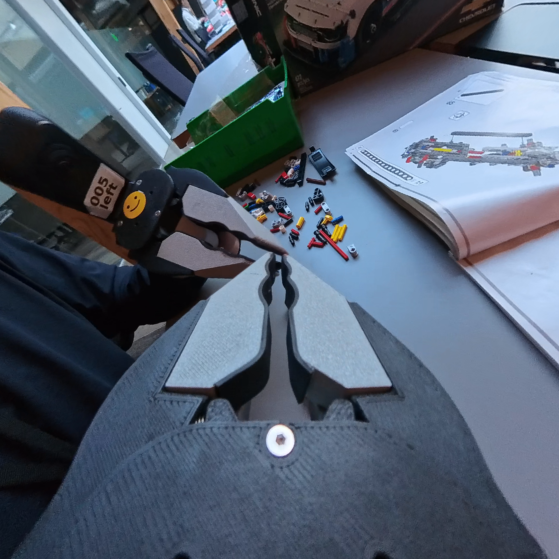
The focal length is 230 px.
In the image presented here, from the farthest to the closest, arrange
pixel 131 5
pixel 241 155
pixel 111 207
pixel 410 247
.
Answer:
pixel 131 5, pixel 241 155, pixel 410 247, pixel 111 207

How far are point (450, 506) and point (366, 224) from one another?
27.3 centimetres

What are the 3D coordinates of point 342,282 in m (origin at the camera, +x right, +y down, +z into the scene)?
(0.068, 0.003, 0.254)

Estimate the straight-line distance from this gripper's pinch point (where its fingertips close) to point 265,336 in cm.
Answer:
8.0

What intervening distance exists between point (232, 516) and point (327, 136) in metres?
0.512

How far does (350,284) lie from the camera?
0.813 ft

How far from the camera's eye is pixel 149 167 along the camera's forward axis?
4.119 m

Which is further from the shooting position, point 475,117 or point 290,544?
point 475,117

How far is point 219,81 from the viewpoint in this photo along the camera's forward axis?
94.9 cm

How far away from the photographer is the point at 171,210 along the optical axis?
19.9 cm

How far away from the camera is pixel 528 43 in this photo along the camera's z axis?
314 millimetres

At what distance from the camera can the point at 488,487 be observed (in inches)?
1.83

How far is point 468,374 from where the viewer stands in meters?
0.165

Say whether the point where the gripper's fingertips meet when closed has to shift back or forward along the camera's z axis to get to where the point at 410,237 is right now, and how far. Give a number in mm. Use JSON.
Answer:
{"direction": "forward", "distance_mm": 91}

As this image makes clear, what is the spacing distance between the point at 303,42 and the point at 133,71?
6222 millimetres

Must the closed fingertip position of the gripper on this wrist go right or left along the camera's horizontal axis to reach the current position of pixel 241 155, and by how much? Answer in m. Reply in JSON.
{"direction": "left", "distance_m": 0.075}

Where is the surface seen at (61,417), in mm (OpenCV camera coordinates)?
(-214, 135, 231)

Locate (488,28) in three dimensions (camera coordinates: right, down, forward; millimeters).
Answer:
(333, -399, 373)

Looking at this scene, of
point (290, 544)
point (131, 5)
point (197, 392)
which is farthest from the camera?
point (131, 5)

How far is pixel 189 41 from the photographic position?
2461mm

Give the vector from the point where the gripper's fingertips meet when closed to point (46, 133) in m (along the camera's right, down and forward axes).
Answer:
(-0.136, -0.071, -0.016)

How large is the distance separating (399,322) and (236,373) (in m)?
0.181

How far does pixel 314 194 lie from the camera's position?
349 mm

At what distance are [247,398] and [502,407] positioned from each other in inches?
6.84

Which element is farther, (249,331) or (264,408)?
(264,408)

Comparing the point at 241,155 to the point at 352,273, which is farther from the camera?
the point at 241,155

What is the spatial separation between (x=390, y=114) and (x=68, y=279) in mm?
557
